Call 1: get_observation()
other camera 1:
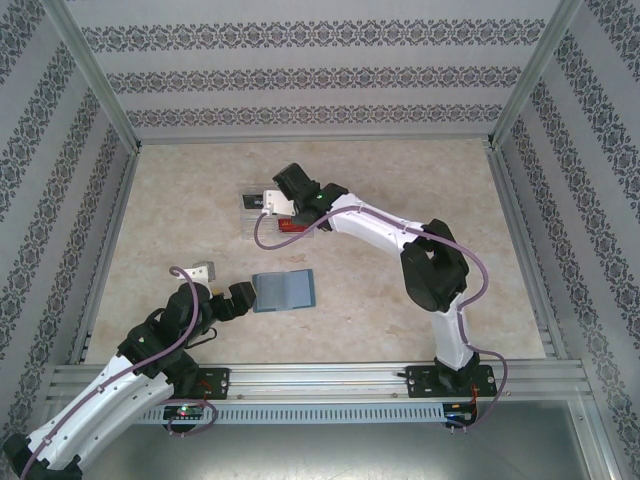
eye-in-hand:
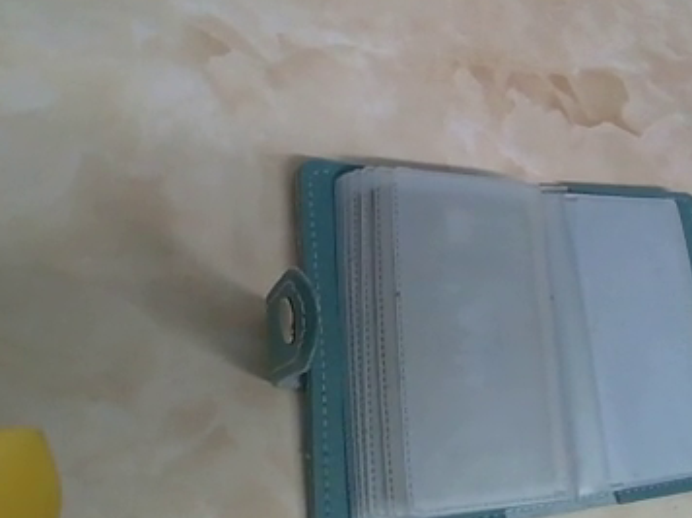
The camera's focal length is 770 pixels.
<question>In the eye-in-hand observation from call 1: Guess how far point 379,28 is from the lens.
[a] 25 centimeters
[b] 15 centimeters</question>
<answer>[a]</answer>
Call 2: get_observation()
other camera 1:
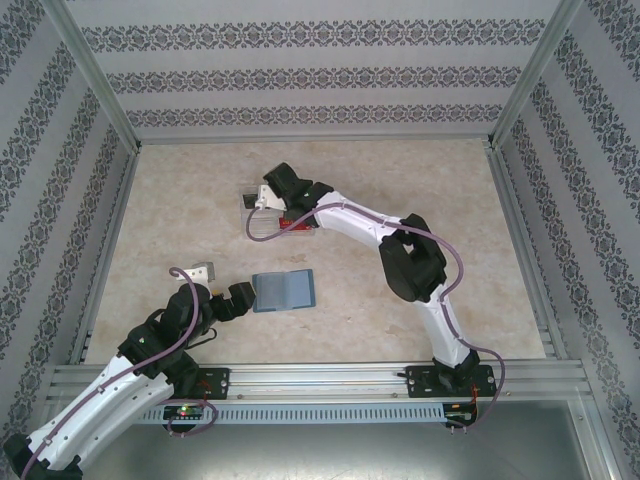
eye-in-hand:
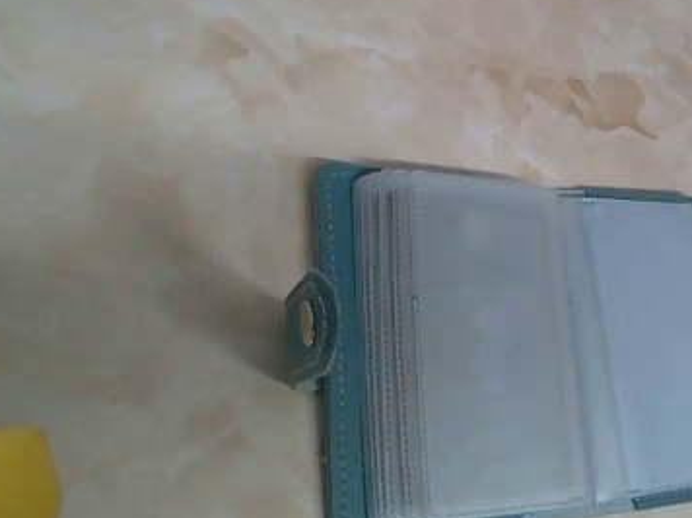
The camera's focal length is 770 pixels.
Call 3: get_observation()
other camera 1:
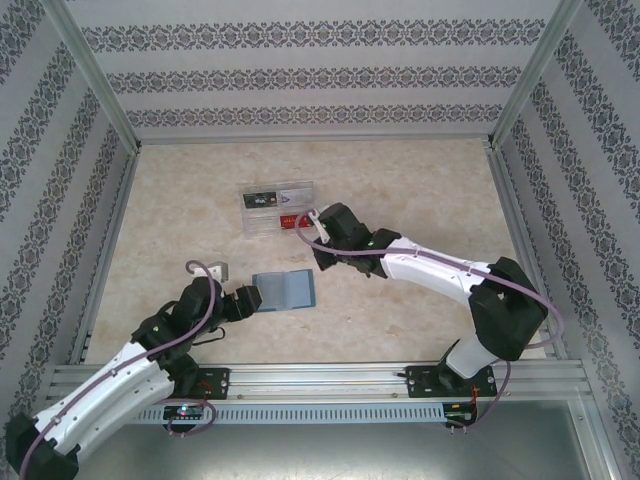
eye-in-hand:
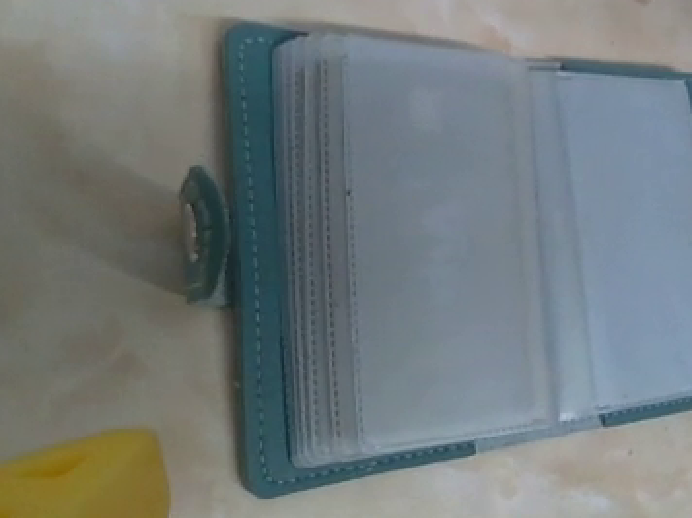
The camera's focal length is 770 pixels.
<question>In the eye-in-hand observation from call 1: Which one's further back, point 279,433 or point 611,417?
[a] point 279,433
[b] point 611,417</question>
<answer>[b]</answer>
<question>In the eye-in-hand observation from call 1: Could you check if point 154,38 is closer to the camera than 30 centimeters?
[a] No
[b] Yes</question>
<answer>[b]</answer>
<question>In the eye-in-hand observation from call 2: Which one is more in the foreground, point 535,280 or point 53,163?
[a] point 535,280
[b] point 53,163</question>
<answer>[b]</answer>
